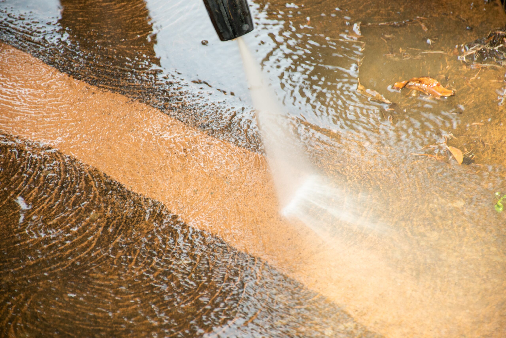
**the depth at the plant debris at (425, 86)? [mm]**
419 mm

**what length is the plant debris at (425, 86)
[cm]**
7.0 cm

